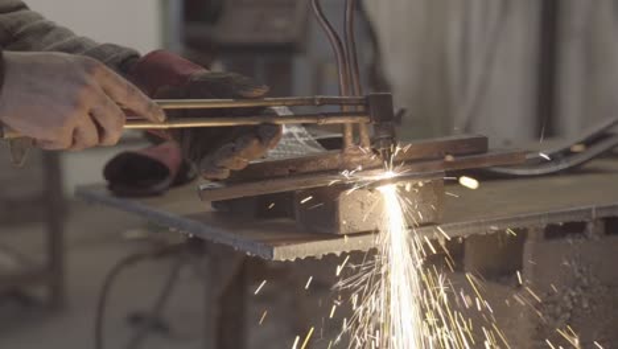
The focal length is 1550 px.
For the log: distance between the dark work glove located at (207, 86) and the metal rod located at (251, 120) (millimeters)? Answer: About 131 millimeters.
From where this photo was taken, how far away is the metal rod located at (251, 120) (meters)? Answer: 1.510 meters or so.
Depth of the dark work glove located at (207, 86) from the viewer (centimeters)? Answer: Roughly 162.4 centimeters from the viewpoint.
